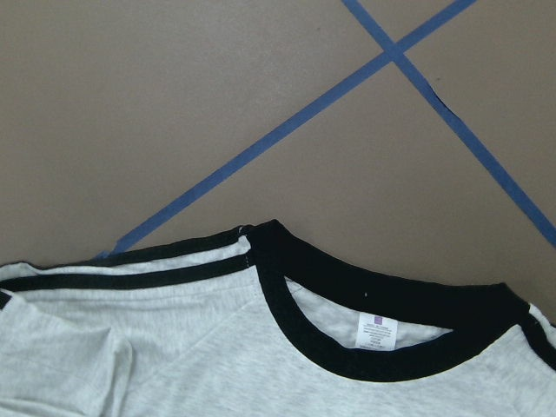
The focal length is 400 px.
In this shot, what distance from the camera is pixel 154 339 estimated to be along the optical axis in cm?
28.5

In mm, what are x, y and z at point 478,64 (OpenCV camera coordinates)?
(150, -107, 301)

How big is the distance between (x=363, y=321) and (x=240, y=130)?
0.165 m

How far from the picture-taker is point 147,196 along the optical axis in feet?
0.998

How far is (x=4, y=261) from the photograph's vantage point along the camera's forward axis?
0.310m

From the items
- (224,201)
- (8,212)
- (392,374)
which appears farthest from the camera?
(8,212)

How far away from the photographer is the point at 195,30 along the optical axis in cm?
32.6

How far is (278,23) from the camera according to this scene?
0.322 meters

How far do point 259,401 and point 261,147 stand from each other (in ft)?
0.590

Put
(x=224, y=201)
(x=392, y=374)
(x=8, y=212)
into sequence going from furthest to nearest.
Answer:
1. (x=8, y=212)
2. (x=224, y=201)
3. (x=392, y=374)

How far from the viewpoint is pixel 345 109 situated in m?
0.305

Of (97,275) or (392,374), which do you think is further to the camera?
(97,275)

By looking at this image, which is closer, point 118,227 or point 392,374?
point 392,374

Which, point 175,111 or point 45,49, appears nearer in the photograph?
point 175,111

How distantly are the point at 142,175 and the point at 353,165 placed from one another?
15.9 centimetres

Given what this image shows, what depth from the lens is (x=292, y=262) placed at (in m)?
0.285

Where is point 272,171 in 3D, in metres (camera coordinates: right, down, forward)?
(-0.005, -0.027, 0.299)

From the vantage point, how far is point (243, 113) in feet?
1.019

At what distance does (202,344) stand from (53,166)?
184 mm

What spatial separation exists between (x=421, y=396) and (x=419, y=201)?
0.130m

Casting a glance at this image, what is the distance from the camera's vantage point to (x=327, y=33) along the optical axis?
1.042 feet

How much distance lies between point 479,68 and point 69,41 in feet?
1.078

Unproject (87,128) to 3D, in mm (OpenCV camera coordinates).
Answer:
(-153, -63, 320)
